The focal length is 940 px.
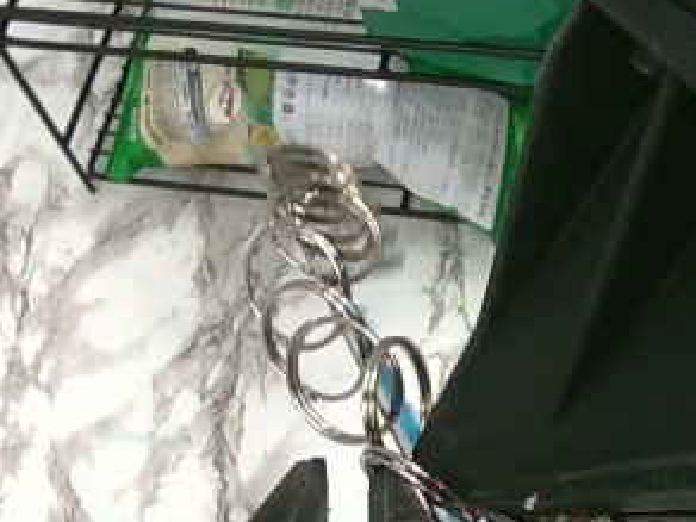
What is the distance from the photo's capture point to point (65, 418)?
0.57m

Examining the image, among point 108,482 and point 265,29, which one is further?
point 108,482

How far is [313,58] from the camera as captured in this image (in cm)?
52.7

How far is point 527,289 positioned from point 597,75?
0.03m

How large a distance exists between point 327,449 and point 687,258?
1.487ft

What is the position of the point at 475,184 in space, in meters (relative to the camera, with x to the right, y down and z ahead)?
(0.072, -0.042, 0.530)

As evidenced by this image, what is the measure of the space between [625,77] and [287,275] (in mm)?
489

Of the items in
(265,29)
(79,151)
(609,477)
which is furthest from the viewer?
(79,151)

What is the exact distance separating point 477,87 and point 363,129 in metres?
0.07

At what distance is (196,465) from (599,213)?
463mm

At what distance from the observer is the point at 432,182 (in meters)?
0.53

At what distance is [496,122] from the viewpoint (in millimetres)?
532

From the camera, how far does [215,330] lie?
588 millimetres

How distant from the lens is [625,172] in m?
0.12

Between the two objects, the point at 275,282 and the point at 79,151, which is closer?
the point at 275,282

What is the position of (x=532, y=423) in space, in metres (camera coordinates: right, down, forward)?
(0.025, 0.022, 0.124)

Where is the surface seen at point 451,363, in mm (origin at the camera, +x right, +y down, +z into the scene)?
(62, 62, 555)

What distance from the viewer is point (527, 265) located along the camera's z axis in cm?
13.0

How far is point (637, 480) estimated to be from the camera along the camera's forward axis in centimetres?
9.9

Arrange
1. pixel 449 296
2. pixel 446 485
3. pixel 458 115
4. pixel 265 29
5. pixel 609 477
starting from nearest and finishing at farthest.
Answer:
pixel 609 477
pixel 446 485
pixel 265 29
pixel 458 115
pixel 449 296

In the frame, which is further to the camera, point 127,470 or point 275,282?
point 275,282

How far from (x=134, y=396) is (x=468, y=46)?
29.2cm

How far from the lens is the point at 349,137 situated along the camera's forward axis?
530 mm
